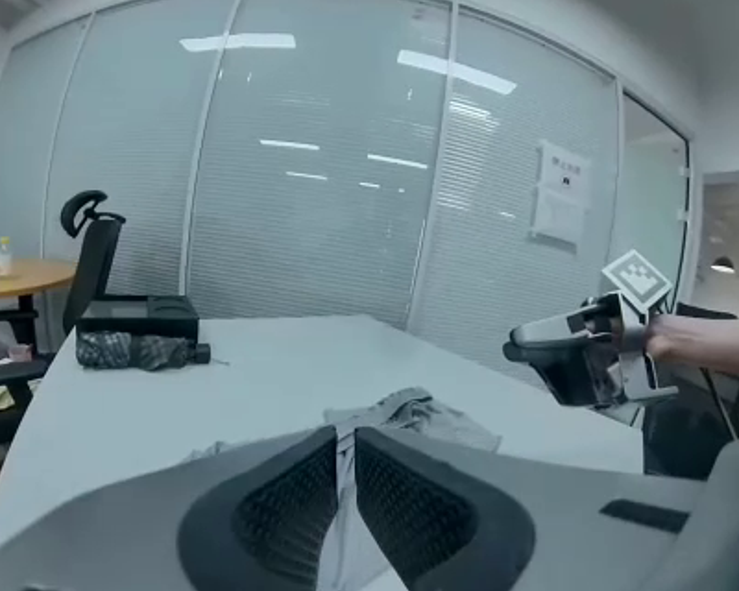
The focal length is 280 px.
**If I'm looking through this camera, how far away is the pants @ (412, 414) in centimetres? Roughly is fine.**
46 centimeters.

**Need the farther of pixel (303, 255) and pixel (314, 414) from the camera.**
Pixel (303, 255).

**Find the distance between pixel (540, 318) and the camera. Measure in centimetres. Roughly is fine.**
135 centimeters.

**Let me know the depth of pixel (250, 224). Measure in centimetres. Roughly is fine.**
113 centimeters.

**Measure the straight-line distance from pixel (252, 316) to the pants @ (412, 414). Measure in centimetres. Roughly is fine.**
98 centimeters.

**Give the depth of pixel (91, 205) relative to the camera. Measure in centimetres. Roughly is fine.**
64 centimeters.

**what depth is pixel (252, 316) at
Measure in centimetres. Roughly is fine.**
121 centimeters.

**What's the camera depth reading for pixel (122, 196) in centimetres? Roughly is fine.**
102 centimeters.

